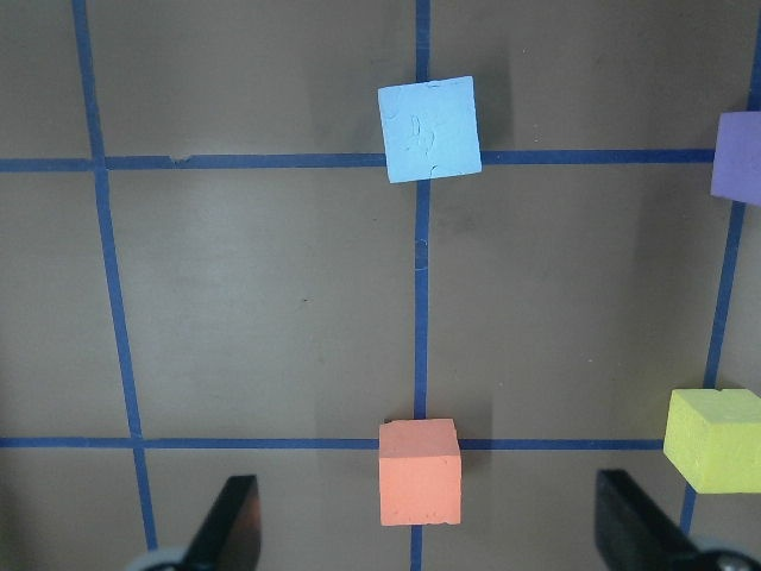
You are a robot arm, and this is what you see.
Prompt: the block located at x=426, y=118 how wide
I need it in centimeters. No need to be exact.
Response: 6 centimeters

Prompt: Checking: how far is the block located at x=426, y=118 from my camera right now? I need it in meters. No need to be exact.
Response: 0.35 meters

